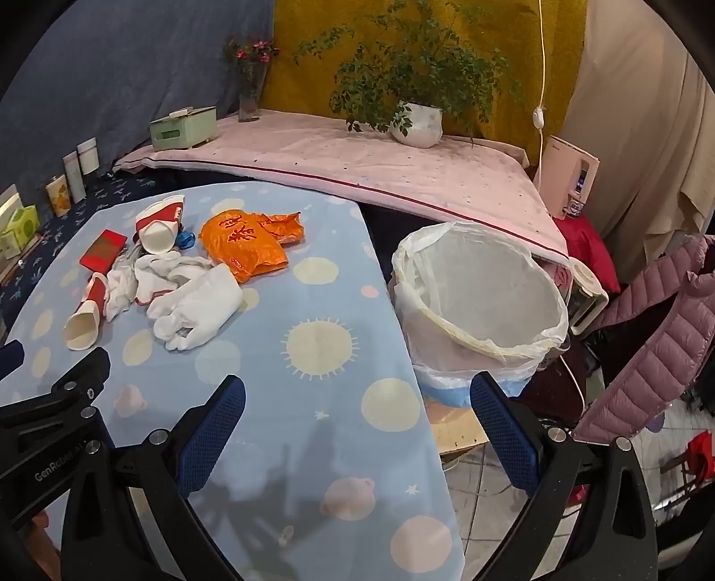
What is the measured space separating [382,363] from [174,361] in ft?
0.650

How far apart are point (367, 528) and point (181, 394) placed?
185 millimetres

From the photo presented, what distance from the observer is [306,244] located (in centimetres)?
36.3

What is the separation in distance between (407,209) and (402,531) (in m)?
0.444

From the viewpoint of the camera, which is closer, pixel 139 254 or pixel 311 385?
pixel 311 385

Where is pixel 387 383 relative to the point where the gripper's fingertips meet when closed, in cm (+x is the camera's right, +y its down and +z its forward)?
(2.3, 3.5, 10.2)

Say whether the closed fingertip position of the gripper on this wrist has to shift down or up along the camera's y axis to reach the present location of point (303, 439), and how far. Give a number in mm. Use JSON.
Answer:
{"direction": "down", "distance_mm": 69}

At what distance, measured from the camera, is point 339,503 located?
15.7cm

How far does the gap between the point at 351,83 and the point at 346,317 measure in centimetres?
70.9

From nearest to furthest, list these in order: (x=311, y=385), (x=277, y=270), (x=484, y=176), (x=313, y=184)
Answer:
1. (x=311, y=385)
2. (x=277, y=270)
3. (x=313, y=184)
4. (x=484, y=176)

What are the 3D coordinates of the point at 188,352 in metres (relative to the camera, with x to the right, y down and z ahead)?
(-0.164, 0.050, 0.227)

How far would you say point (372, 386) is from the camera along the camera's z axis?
22.8cm

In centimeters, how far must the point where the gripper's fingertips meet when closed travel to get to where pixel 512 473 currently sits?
8.2

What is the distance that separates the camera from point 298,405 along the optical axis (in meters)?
0.209

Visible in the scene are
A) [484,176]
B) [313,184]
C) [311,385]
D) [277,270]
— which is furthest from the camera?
[484,176]

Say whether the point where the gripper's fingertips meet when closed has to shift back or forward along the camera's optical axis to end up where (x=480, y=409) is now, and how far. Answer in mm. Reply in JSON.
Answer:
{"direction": "back", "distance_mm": 33}

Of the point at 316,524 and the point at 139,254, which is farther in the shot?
the point at 139,254

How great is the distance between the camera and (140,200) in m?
0.463

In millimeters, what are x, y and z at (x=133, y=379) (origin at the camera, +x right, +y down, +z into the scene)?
(-218, 76, 194)

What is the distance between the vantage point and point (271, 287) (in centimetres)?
30.0

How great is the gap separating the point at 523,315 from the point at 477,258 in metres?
0.124

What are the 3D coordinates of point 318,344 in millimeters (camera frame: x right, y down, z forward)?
(-37, 41, 253)

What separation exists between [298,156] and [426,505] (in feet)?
2.008

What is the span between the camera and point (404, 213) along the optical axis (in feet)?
1.505

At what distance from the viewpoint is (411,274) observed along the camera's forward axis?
0.399 meters

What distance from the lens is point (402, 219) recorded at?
0.533 metres
